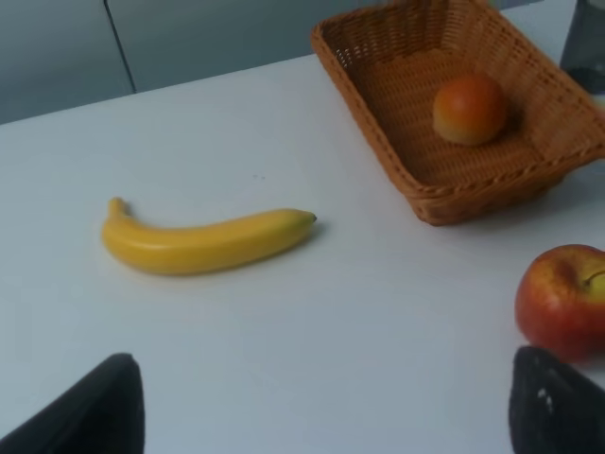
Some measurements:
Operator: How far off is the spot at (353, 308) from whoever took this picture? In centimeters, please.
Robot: 45.7 cm.
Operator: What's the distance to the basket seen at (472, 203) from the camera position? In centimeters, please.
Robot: 46.4 cm.
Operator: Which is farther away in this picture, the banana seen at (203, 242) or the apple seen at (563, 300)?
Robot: The banana.
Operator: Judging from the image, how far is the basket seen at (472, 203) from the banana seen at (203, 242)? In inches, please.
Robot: 8.7 in.
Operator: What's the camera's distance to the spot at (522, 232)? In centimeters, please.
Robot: 50.2 cm.
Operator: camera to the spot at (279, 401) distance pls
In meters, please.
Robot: 0.410 m.
